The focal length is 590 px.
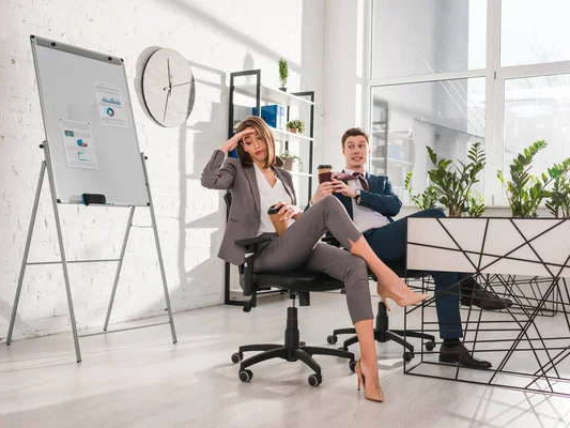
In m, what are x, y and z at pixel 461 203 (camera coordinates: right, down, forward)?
(1.26, -0.07, 4.18)

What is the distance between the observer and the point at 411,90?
5.68 meters

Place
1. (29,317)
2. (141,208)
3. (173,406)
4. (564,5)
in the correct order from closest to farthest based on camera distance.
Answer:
(173,406) < (29,317) < (141,208) < (564,5)

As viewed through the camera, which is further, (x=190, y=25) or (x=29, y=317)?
(x=190, y=25)

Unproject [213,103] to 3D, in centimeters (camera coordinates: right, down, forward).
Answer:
(-54, -83, 442)

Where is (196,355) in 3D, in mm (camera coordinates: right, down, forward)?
(-422, 673, 2800)

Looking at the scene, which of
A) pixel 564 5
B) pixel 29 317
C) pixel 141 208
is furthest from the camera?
pixel 564 5

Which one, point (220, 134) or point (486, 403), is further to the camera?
point (220, 134)

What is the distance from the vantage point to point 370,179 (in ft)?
10.2

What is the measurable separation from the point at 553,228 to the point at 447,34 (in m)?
3.86

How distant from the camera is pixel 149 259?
3.85 metres

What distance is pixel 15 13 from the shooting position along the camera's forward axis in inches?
118

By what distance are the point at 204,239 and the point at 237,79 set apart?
4.23 ft

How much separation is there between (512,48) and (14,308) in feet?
14.7

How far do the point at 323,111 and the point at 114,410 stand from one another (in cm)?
428

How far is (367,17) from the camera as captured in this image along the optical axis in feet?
19.3

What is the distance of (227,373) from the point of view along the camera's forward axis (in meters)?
2.47

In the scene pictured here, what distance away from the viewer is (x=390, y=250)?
107 inches

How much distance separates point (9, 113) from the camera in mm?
2984

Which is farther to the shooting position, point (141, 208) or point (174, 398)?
point (141, 208)

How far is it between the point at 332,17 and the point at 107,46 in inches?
115

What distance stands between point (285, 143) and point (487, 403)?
343 centimetres

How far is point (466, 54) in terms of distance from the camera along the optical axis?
17.8 ft
